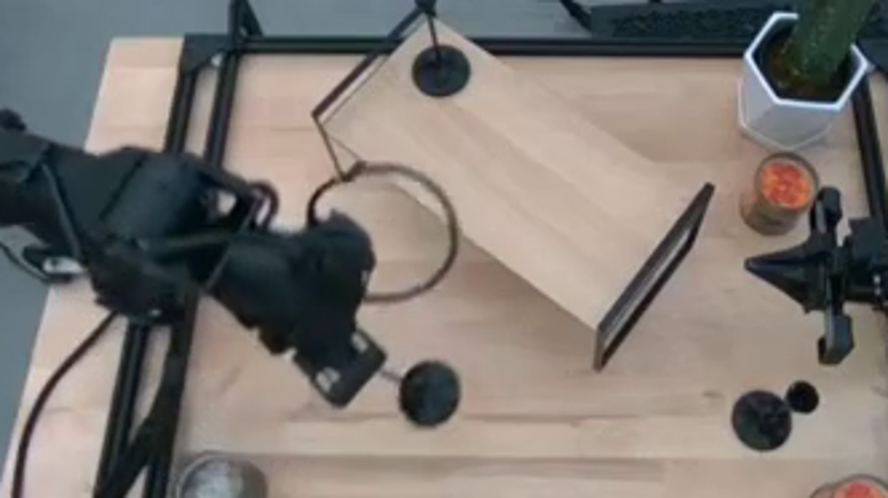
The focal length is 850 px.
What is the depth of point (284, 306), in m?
0.547
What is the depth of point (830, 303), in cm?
85.3
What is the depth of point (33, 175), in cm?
57.8
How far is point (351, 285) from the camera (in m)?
0.582
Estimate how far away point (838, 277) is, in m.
0.870
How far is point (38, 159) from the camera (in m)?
0.584
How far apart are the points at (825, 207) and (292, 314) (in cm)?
57.1
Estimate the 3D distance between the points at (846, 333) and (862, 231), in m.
0.098
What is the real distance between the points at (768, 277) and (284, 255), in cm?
52.5
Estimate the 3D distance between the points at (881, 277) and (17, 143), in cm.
72.4
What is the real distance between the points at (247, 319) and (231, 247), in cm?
8.6
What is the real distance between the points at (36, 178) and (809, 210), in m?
0.740
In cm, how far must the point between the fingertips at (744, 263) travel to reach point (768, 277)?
2.7
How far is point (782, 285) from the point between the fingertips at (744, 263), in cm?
4.4
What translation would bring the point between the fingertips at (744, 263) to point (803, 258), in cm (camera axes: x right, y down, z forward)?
5.7, -0.7, -1.1
